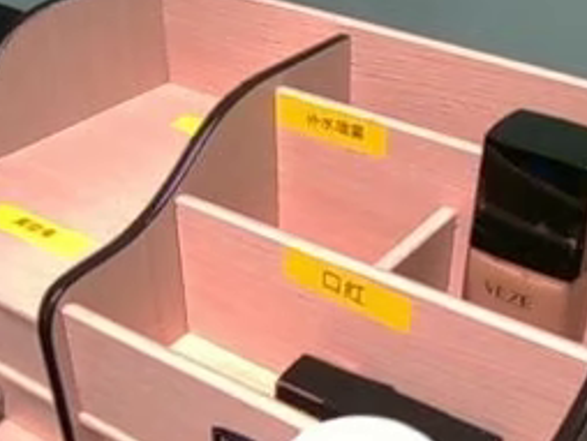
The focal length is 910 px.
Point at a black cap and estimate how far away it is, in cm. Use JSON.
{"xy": [546, 162], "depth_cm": 26.6}
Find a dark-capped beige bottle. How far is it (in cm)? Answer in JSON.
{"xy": [541, 218], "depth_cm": 27.7}
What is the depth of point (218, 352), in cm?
34.9
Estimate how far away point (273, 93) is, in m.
0.35
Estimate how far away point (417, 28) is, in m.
0.55
